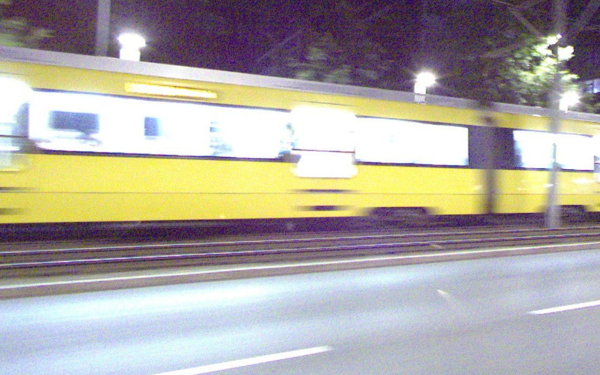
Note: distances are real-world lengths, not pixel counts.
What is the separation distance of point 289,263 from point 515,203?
10.5m

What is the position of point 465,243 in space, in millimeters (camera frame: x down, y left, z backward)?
(1156, -3570, -11088)

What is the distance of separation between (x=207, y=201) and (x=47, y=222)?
3.24m

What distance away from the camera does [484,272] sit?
300 inches

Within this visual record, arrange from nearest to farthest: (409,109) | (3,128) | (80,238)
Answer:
(3,128) < (80,238) < (409,109)

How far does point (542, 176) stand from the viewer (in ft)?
53.1

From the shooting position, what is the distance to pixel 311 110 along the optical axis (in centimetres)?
1289

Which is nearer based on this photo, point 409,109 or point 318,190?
point 318,190

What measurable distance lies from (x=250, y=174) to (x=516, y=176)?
337 inches

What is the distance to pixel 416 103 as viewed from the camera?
46.7 feet

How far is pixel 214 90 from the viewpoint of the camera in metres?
12.0

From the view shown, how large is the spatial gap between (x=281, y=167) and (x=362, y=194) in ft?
7.68

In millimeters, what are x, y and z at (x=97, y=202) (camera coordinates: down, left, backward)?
(286, 4055, -10967)

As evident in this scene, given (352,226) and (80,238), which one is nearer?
(80,238)

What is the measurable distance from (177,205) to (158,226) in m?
2.29

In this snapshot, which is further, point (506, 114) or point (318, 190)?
point (506, 114)

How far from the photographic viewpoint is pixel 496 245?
9581mm

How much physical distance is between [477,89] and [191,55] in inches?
1080

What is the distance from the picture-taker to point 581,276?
24.3ft

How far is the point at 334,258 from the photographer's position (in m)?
8.06

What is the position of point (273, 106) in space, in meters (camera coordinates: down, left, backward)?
(-1.85, 0.62, -12.52)

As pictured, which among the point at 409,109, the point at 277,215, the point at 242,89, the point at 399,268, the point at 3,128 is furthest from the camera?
the point at 409,109

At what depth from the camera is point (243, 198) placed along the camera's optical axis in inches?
480
